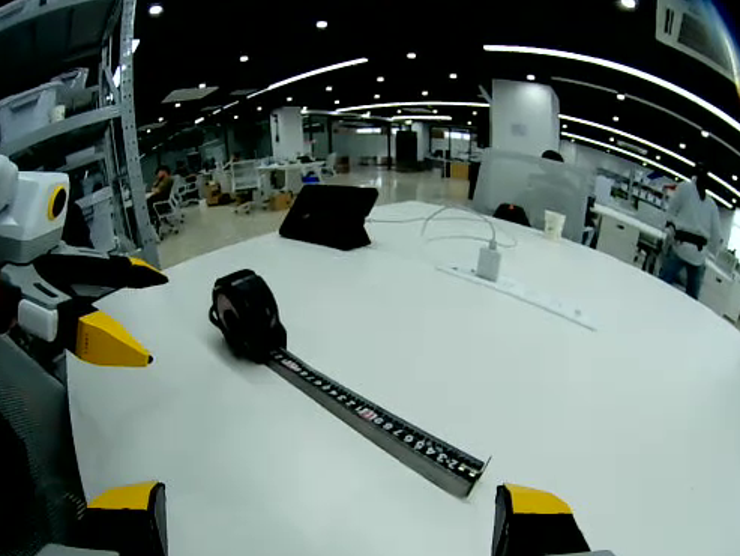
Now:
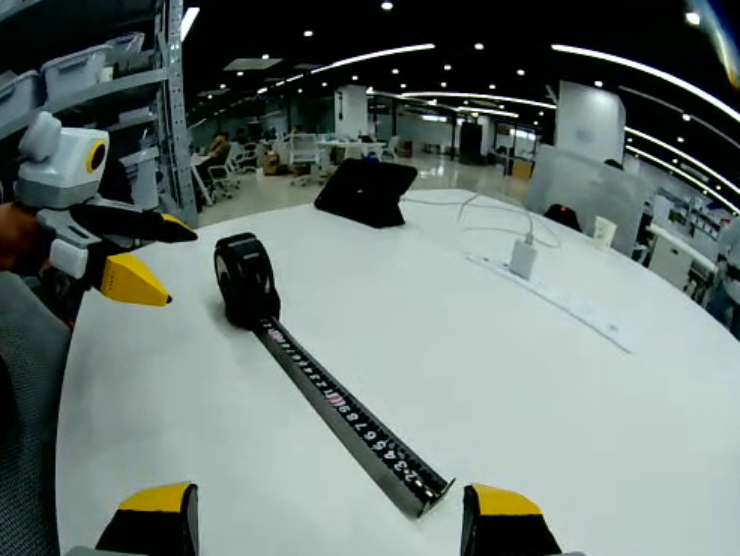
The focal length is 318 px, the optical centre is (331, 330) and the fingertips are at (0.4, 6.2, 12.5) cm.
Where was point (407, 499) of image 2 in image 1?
[454, 483]
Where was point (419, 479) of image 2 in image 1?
[461, 464]
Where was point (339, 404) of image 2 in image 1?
[373, 418]
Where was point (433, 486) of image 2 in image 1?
[473, 467]
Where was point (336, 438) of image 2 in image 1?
[378, 447]
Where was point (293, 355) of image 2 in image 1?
[314, 381]
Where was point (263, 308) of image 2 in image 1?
[270, 341]
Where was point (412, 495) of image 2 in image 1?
[459, 478]
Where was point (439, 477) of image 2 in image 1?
[475, 459]
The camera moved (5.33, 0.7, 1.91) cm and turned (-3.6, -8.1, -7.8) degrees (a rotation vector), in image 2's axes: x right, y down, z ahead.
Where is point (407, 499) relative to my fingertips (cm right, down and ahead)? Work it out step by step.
Match in image 1: (454, 483)
Lens distortion: too large to triangulate
Depth ≈ 16.6 cm
Right of the camera ≈ 4.5 cm
Down from the camera ≈ 10.0 cm
From the fingertips = (right, down, depth) - fingertips = (4.5, 10.0, 16.6) - (0.4, 6.2, 12.5) = (4.1, 3.8, 4.1) cm
Between the fingers? no
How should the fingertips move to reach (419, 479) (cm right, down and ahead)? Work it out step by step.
Match in image 1: (461, 464)
Lens distortion: too large to triangulate
Depth ≈ 16.9 cm
Right of the camera ≈ 5.2 cm
Down from the camera ≈ 8.8 cm
From the fingertips = (right, down, depth) - fingertips = (5.2, 8.8, 16.9) - (0.4, 6.2, 12.5) = (4.8, 2.6, 4.4) cm
Between the fingers? no
